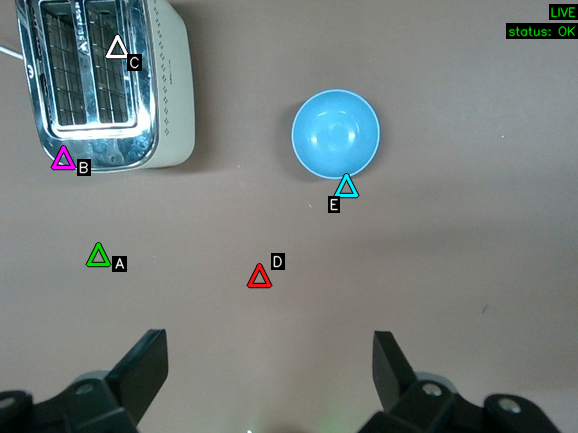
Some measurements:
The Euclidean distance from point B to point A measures 10.2 in.
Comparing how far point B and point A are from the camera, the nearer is point B.
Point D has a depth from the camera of 25.0 in.
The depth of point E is 23.8 in.
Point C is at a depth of 17.6 in.
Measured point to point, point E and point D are 8.8 in apart.
